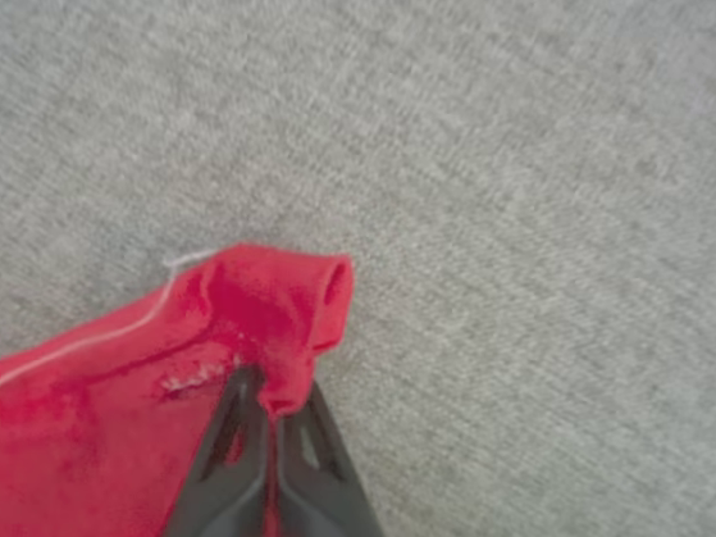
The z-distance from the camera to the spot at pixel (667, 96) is 0.120 m.
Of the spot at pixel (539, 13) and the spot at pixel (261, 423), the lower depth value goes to the spot at pixel (261, 423).
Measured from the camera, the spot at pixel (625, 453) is 0.111 m away.
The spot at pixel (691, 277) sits 0.117 m from the camera.
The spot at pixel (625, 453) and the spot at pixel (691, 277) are 0.032 m apart.
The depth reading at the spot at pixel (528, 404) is 0.109 m.
